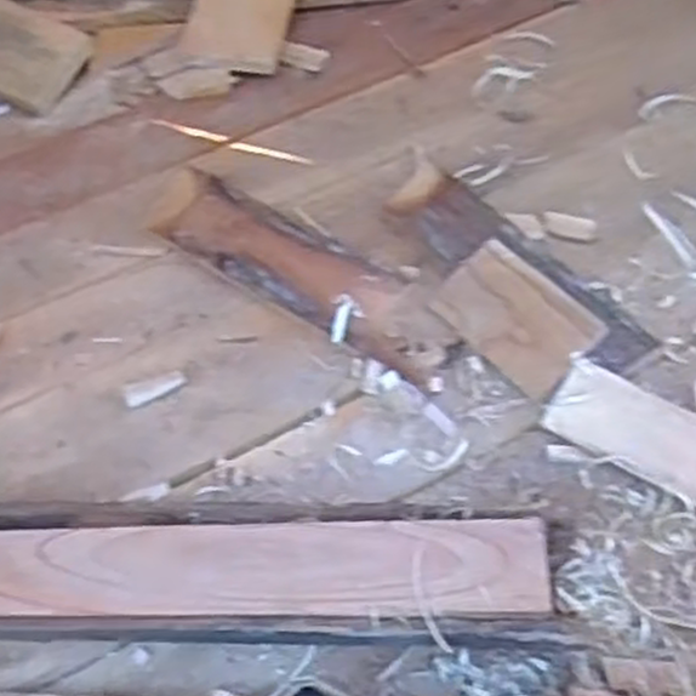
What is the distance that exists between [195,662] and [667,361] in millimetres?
418

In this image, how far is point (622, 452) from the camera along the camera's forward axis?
0.690 metres

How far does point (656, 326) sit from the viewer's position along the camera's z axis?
771 mm

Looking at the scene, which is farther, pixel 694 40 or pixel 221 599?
pixel 694 40

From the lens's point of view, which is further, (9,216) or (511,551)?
(9,216)

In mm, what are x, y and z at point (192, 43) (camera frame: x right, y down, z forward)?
(-158, -308, 968)

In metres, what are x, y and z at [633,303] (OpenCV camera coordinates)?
(0.229, -0.035, 0.785)

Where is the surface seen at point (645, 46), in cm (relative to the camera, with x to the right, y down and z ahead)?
(30.0, -30.4, 99.6)

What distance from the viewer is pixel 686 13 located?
1.024m

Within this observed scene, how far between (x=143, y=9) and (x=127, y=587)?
69.2cm

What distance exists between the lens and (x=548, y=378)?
720 mm

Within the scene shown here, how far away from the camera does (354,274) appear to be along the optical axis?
78.2cm

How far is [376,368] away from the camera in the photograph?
2.437ft

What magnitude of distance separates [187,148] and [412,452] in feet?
1.297

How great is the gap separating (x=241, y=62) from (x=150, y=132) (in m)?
0.117

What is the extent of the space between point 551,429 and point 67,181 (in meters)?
0.504

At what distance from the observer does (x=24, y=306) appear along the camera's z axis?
80.8 centimetres

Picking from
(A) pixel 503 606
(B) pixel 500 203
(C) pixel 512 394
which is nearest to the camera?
(A) pixel 503 606

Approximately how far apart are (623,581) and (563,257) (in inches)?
11.39

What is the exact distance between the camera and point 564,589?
620mm

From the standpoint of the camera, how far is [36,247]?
0.844 meters

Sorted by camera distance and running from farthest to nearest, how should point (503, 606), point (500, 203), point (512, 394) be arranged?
point (500, 203), point (512, 394), point (503, 606)

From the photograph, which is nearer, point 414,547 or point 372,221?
point 414,547
